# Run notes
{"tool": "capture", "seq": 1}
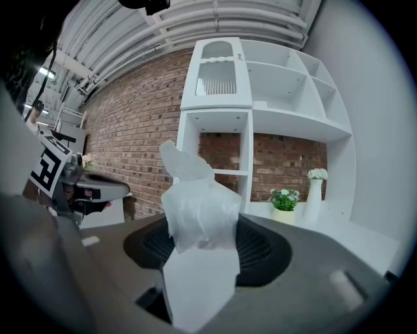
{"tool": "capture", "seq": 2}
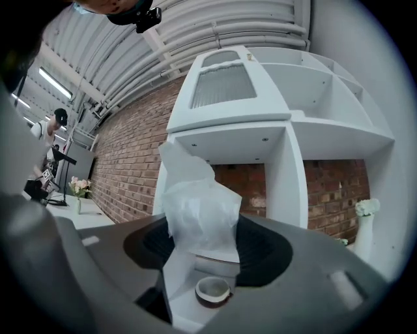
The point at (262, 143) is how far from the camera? It's roughly 22.5 centimeters from the lens.
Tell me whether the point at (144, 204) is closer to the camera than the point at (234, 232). nope
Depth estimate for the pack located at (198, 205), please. Maybe 7.2 centimeters.
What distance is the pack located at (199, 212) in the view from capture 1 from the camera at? Roughly 7.1 centimeters.
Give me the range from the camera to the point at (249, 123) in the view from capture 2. Approximately 18.4 centimeters.
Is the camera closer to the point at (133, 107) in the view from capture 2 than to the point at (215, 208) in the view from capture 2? nope
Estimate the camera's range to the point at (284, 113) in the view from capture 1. That's 31.3 centimeters.
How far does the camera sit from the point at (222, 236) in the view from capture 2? Roughly 7.3 centimeters.
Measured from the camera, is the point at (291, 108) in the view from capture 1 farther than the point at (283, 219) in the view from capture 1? yep
